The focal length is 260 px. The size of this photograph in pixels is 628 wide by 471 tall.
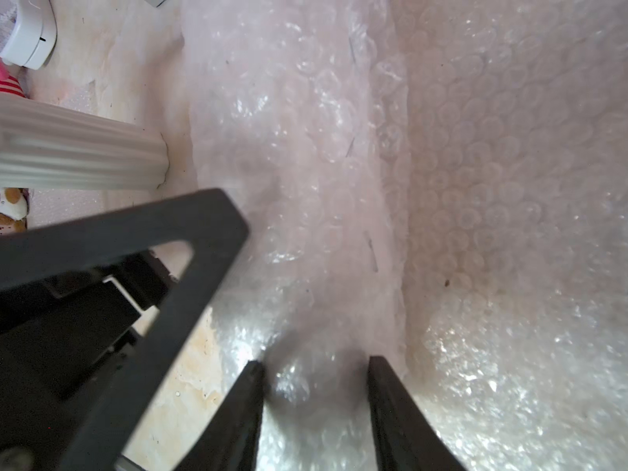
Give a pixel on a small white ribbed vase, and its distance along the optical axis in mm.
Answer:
(69, 159), 194 mm

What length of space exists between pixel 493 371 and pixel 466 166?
9.4 cm

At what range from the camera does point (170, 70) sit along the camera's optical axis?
0.247m

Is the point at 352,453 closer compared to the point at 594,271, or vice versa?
the point at 352,453

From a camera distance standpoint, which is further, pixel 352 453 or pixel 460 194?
pixel 460 194

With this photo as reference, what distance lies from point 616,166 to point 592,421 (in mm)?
99

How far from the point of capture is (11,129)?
168 millimetres

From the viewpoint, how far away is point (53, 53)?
1.283ft

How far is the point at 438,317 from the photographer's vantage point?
0.141 metres

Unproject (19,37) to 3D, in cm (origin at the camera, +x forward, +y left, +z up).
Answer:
(35.6, 40.4, 25.3)

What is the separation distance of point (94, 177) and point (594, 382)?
331 mm

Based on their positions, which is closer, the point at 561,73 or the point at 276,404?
the point at 276,404

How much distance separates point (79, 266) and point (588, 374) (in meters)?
0.186

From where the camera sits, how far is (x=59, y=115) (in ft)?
0.632

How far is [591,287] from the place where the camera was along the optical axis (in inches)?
4.34

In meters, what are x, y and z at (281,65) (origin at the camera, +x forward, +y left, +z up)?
(0.085, 0.011, 0.051)

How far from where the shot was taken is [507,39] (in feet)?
0.384

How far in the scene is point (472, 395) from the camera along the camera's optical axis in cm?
13.5
